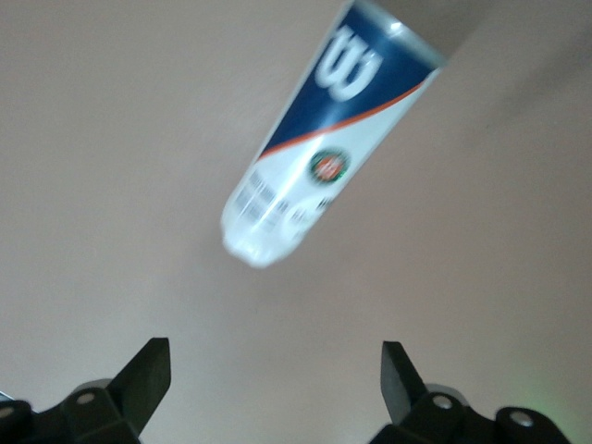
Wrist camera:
How far does the can @ (324,156) sit to either side of the jaws, in mm? Positive means right. -> 28
Forward gap along the gripper's pointing direction between gripper tips and the can @ (324,156), in mm? -> 92
